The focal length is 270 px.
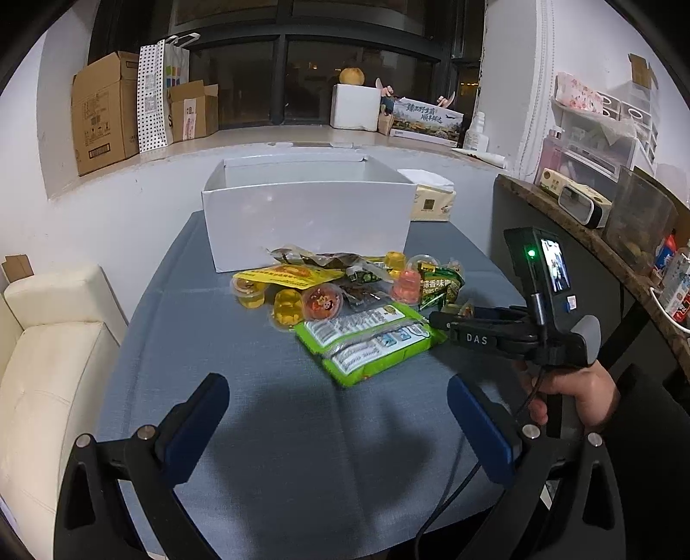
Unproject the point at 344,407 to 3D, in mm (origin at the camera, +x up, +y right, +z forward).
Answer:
(-95, 4, 217)

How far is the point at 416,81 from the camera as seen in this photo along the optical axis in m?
0.86

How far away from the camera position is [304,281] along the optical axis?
26.0 centimetres

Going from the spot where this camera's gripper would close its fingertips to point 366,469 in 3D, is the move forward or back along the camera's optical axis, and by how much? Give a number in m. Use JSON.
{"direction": "forward", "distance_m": 0.045}

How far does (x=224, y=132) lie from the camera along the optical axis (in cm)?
75.9

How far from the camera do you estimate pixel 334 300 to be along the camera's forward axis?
0.937 ft

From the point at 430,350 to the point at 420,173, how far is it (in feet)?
1.19

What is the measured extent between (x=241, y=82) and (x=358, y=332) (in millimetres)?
1120

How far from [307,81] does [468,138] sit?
67.9cm

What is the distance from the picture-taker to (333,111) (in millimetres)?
803

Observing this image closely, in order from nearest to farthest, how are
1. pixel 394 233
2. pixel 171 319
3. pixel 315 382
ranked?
pixel 315 382
pixel 171 319
pixel 394 233

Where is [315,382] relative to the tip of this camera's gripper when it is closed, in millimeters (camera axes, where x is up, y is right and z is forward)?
(-42, -23, 104)

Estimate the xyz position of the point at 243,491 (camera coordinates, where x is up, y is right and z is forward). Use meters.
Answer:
(-0.145, -0.072, 0.150)

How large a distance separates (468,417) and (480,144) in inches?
38.77

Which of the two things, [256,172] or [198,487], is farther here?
[256,172]

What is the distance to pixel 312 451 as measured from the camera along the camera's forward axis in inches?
7.23

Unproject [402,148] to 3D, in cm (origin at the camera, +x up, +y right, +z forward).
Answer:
(37.8, 15.6, 57.9)

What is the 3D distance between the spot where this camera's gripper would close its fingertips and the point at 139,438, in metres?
0.10

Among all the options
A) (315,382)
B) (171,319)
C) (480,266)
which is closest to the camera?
(315,382)

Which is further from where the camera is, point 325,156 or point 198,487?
point 325,156

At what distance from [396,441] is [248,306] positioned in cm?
21.4

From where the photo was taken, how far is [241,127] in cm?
87.4

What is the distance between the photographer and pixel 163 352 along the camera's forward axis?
0.23 metres

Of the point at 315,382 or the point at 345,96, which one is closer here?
the point at 315,382

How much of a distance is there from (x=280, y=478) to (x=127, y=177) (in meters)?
0.70

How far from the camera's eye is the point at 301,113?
914mm

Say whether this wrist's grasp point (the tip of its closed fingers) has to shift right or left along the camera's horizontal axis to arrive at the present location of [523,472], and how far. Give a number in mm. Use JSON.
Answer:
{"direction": "right", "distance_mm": 51}
